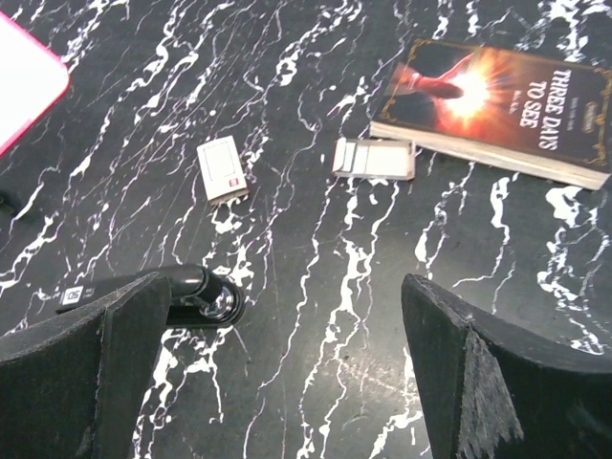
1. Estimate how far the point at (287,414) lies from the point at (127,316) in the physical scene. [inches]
about 9 inches
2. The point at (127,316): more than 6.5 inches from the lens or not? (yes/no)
no
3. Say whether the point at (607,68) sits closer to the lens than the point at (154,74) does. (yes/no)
yes
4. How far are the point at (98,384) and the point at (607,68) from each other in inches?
about 20 inches
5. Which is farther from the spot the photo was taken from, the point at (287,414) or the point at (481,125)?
the point at (481,125)
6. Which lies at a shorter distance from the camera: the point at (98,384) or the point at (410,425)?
the point at (98,384)
